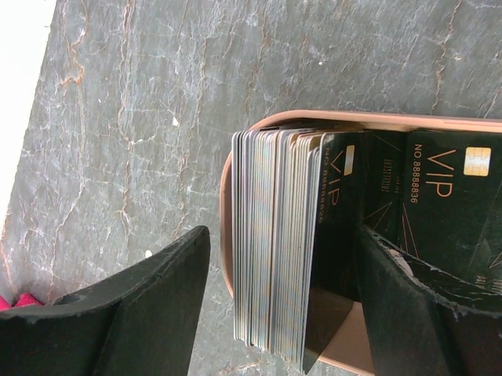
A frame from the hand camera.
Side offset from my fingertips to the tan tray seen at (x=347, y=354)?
2.7 cm right

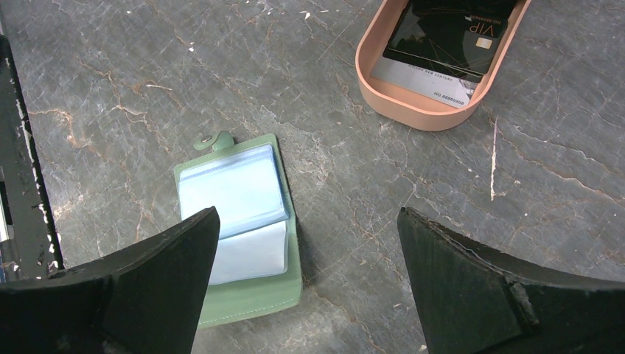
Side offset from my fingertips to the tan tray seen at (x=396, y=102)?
6.6 cm right

